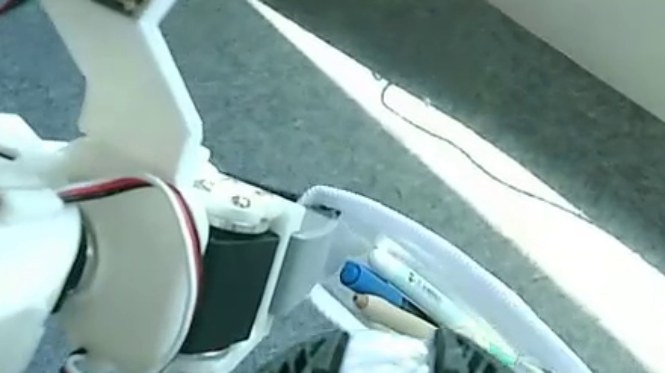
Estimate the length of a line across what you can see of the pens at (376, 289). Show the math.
Physical span ≈ 4.2 cm
Edges: (341, 267), (421, 317)
Span in the image = √((421 - 341)² + (317 - 267)²) = 94 px
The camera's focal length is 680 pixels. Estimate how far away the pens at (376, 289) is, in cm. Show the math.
Distance from the camera = focal length × physical span / span in the image = 680 × 4.2 / 94 = 30.4 cm
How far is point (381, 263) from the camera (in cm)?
29.7
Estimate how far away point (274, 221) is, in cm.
17.1
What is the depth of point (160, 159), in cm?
15.1
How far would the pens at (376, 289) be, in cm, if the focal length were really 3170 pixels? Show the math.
Distance from the camera = focal length × physical span / span in the image = 3170 × 4.2 / 94 = 141.6 cm
